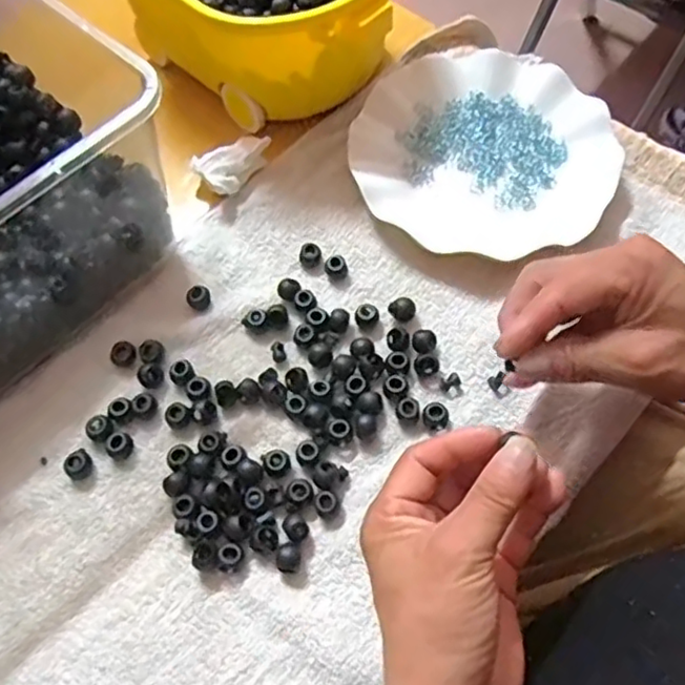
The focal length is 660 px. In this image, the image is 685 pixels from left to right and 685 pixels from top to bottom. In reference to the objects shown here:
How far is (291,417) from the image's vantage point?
397 mm

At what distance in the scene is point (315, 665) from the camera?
336 mm

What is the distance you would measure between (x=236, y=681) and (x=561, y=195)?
36.1cm

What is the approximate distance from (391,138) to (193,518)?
0.297m

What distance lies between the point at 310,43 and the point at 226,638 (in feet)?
1.177

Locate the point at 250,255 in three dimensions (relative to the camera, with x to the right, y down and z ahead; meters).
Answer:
(-0.063, -0.059, 0.454)

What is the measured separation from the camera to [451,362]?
0.413 metres

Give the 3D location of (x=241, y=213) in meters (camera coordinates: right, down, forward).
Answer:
(-0.072, -0.091, 0.470)

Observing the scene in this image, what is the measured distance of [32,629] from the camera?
35.1 cm

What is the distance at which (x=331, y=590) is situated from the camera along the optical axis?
355 mm

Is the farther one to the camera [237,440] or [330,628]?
[237,440]

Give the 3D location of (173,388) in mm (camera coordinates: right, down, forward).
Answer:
(-104, 28, 409)

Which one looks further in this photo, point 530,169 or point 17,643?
point 530,169

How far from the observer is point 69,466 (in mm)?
384

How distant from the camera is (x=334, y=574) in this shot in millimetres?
359

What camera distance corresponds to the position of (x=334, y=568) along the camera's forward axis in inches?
14.16

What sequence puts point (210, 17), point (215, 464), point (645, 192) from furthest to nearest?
point (645, 192) → point (210, 17) → point (215, 464)

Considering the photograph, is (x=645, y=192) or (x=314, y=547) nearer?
(x=314, y=547)

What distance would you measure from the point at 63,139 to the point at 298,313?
195 millimetres

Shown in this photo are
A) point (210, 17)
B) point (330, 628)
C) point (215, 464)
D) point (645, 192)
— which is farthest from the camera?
point (645, 192)

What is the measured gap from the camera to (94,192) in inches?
16.21

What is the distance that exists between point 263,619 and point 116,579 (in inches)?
3.33

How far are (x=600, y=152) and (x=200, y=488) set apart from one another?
35.0 cm
